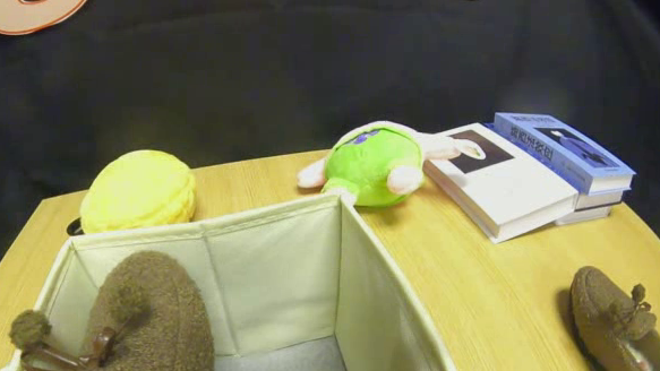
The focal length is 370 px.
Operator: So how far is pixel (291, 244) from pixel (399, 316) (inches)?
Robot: 3.9 inches.
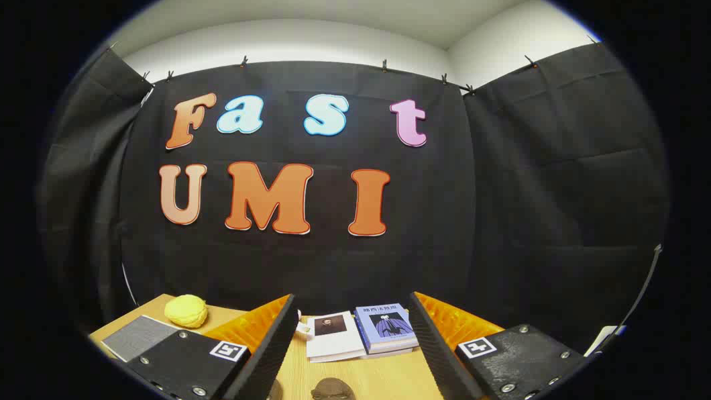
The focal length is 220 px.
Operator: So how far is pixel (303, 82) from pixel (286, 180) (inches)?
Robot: 21.9 inches.
